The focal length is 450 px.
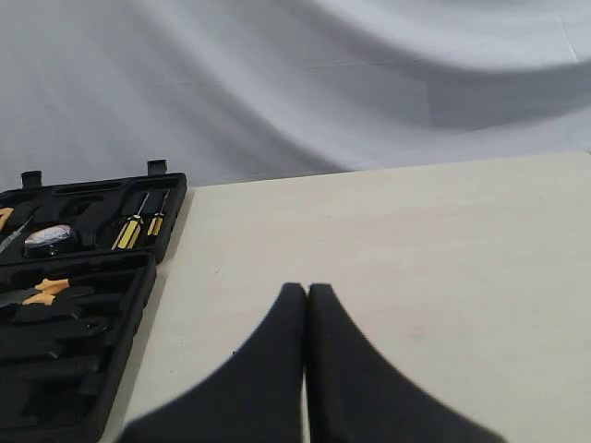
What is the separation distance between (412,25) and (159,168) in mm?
486

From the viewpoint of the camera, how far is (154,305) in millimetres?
456

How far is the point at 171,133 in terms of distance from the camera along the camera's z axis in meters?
0.94

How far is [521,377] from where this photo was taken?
34.5 cm

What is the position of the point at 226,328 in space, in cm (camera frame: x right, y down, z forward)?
(-6.3, 11.6, 42.0)

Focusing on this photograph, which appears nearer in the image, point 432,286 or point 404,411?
point 404,411

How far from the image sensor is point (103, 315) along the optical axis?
415mm

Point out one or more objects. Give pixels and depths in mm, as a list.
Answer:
- toolbox (139,278): 444 mm
- tape roll (49,236): 521 mm

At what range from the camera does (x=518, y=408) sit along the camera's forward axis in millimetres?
322

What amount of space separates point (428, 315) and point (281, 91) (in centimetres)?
57.4

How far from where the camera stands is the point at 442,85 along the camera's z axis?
82.5 cm

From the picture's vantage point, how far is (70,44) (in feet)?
2.85

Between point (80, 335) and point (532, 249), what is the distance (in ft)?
1.47

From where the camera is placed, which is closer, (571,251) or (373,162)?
(571,251)

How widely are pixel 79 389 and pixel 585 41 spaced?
859mm

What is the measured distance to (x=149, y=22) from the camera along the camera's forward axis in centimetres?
83.5

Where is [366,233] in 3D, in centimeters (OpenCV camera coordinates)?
(8.5, 3.8, 54.6)

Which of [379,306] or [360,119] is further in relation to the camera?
[360,119]
